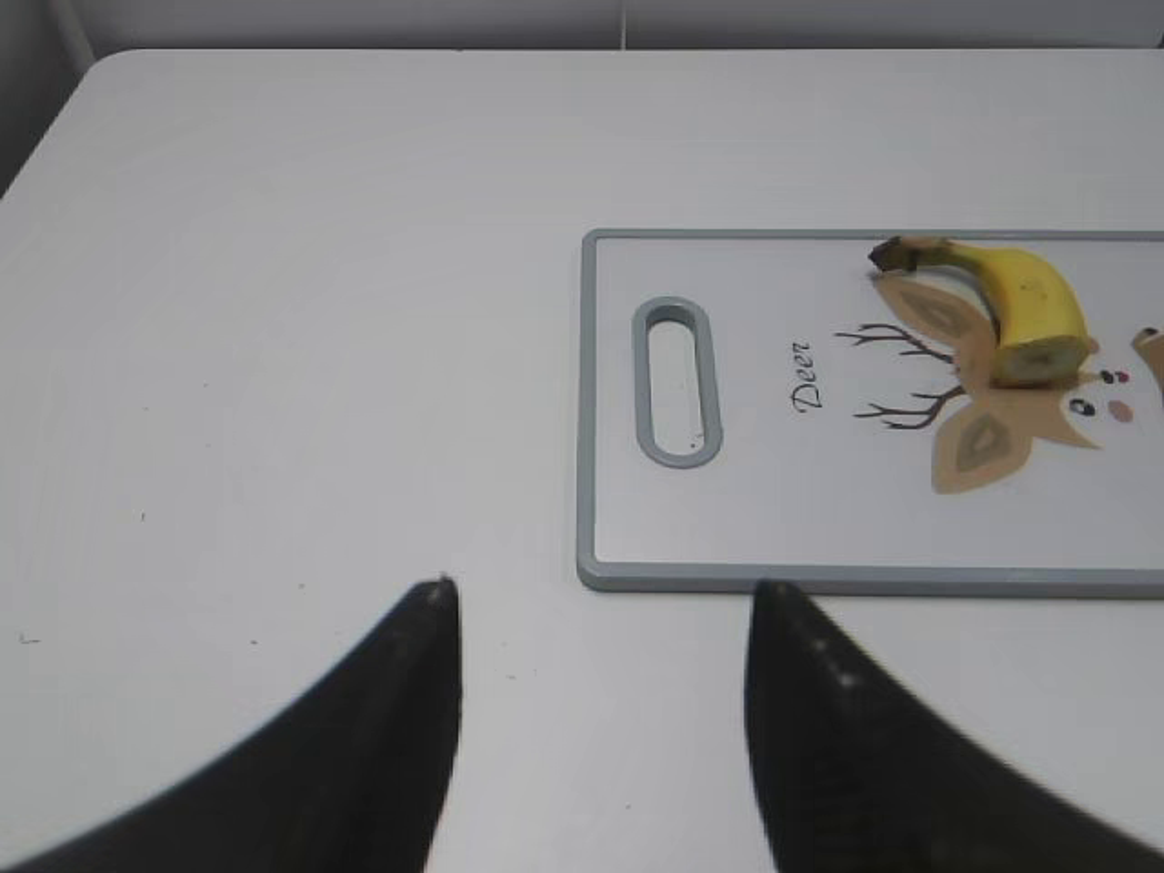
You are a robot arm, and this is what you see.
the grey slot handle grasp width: 3.9 centimeters.
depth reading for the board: 40.7 centimeters.
